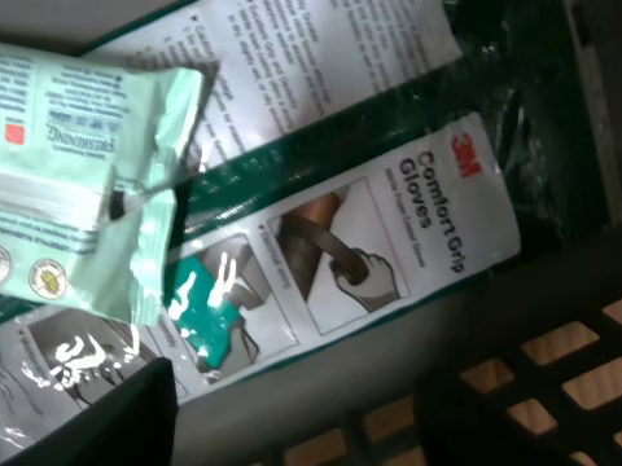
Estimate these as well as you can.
How far is pixel x=100, y=418 from me, looking through this camera? Reply in plain English.
Answer:
I'd say 0.064 meters.
How far is pixel x=289, y=225 from me, looking through this camera? Reply in plain English.
Answer:
I'd say 0.151 meters.
How far is pixel x=333, y=289 from me, looking through this camera? Reply in plain English.
Answer:
I'd say 0.161 meters.
How far is pixel x=257, y=356 from me, looking through this camera? Reply in plain English.
Answer:
I'd say 0.164 meters.
How far is pixel x=248, y=190 from me, looking through this camera? Reply in plain English.
Answer:
I'd say 0.146 meters.
How far is pixel x=42, y=423 from me, looking through this camera? Reply in plain English.
Answer:
I'd say 0.160 meters.
distance from camera to pixel x=250, y=436? Reply in plain English.
Answer:
Looks like 0.180 meters.
